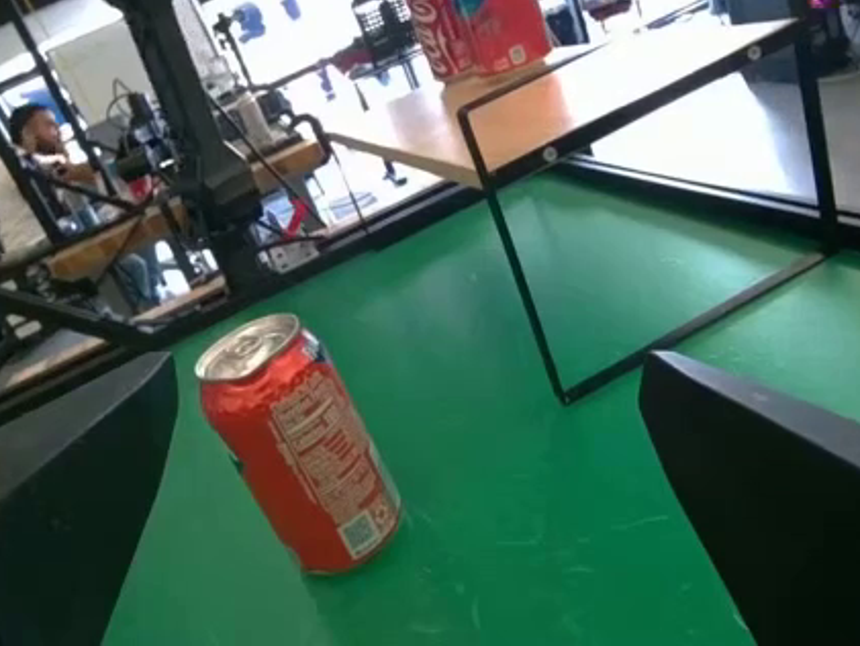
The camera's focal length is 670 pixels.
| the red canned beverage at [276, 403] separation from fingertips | 20.2 cm |
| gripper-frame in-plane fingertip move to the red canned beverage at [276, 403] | left by 5.1 cm, then down by 10.3 cm |
